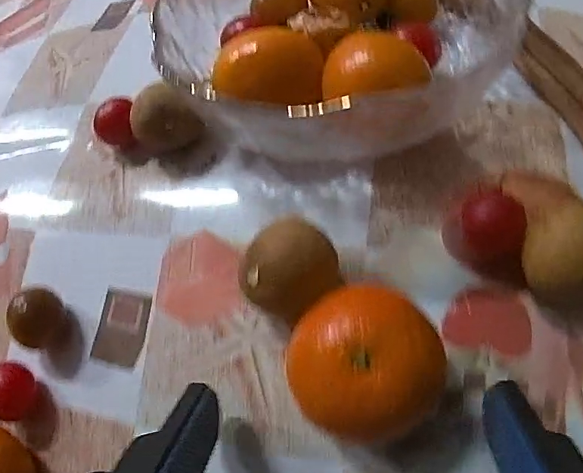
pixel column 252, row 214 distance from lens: 15.3 centimetres
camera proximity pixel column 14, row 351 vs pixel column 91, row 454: Pixel column 91, row 454
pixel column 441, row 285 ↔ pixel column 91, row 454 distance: 12.5 centimetres
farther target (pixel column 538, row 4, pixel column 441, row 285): Pixel column 538, row 4
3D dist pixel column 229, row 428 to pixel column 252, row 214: 6.8 centimetres
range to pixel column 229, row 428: 12.6 centimetres
